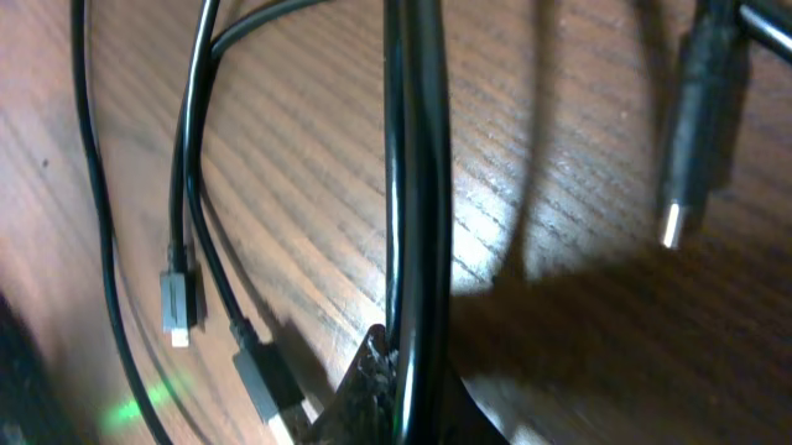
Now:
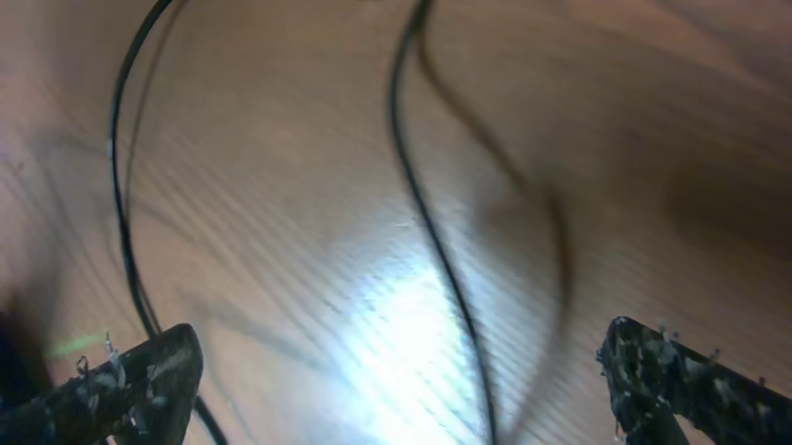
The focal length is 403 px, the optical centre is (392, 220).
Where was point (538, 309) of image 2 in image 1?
out of view
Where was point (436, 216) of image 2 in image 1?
out of view
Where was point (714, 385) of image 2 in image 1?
on the gripper
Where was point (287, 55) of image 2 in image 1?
out of view
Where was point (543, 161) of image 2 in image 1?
out of view
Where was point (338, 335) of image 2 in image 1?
out of view
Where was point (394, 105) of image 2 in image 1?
out of view
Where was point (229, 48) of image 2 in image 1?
out of view
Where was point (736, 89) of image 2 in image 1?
out of view
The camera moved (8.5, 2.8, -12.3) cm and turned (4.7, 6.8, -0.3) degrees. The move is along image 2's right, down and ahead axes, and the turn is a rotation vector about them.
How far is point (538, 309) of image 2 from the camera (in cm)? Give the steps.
Same point in image 1: out of view, so can't triangulate
Estimated depth ≈ 15.1 cm
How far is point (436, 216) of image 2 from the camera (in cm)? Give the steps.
Same point in image 1: out of view, so can't triangulate
Estimated depth ≈ 16.7 cm
